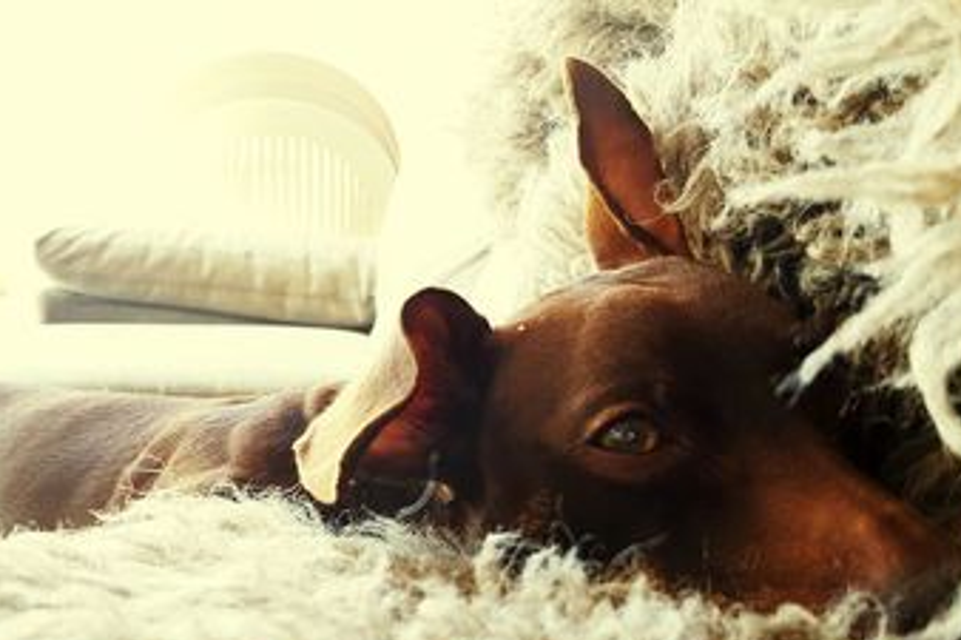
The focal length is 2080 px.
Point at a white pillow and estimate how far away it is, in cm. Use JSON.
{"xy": [220, 271], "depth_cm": 261.1}
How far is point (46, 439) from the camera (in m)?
1.634
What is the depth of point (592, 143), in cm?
120.5
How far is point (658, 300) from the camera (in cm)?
109.0
